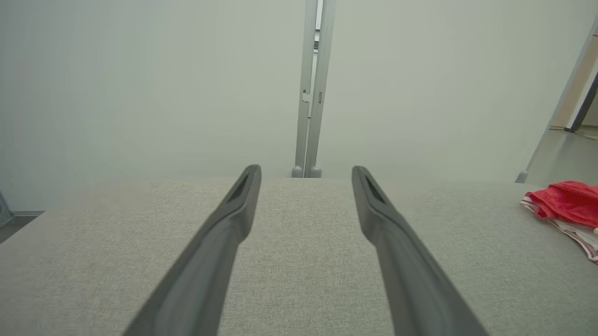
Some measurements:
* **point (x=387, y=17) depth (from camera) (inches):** 25.8
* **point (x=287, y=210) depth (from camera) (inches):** 14.2
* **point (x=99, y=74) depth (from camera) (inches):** 24.3
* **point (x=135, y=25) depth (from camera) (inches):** 23.0
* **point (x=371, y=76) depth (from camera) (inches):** 28.2
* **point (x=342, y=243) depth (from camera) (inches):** 11.9
